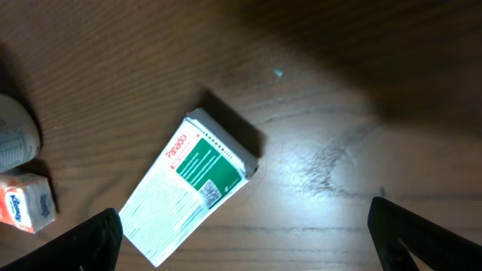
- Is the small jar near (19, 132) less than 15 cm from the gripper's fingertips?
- no
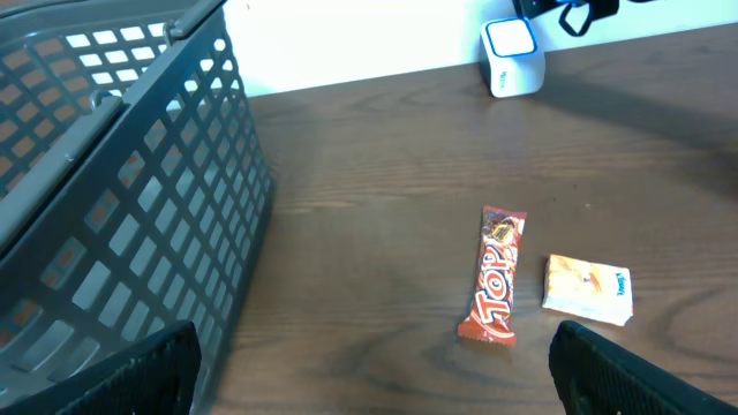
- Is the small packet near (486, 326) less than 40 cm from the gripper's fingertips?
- yes
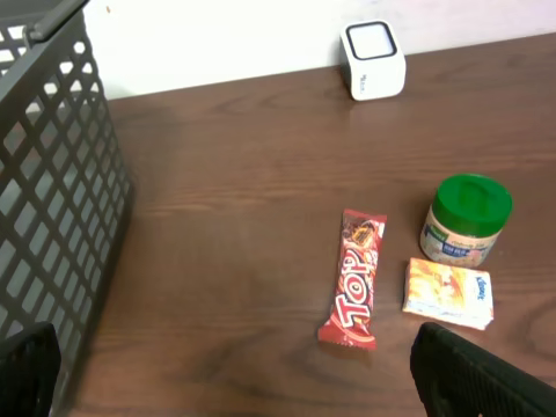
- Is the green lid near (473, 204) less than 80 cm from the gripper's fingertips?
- yes
